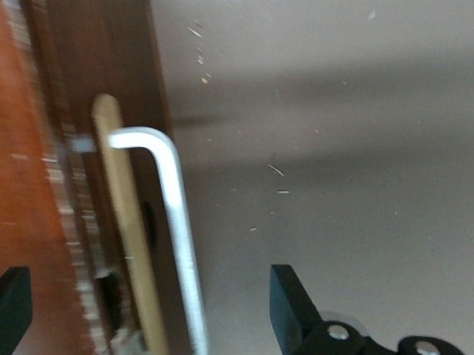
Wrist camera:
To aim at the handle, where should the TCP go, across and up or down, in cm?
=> 0.5 left, then 5.2 up
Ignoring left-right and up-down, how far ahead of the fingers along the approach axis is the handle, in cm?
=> 5.2
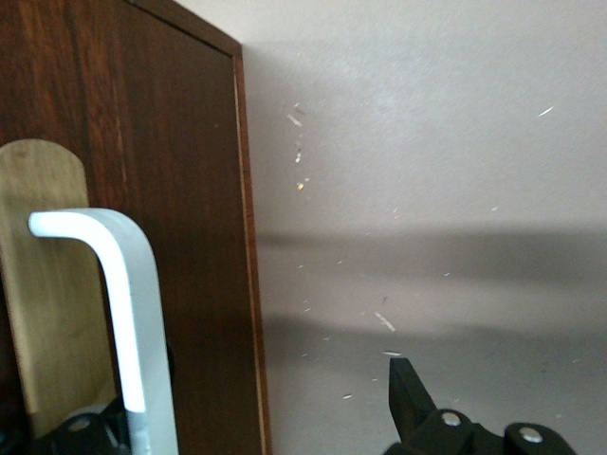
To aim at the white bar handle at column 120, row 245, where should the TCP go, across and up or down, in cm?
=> 4.2 left, then 6.3 up
